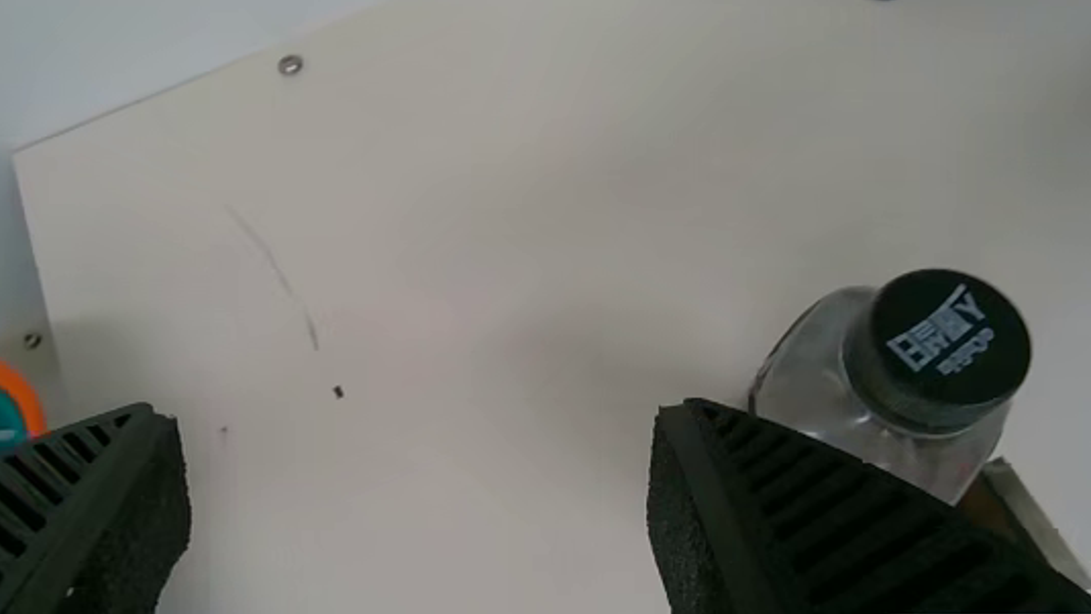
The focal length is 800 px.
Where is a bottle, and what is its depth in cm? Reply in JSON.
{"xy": [904, 374], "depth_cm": 19.2}
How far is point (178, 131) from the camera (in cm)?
45.5
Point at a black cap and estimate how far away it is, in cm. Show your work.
Position in the image: (941, 349)
Opposite edges: (888, 418), (990, 286)
Span in the image = sqrt((990 - 888)^2 + (418 - 286)^2) = 167 px
True span: about 4.2 cm
Depth = focal length * true span / span in the image = 800 * 4.2 / 167 = 20.1 cm
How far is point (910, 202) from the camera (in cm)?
39.2
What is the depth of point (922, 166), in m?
0.399
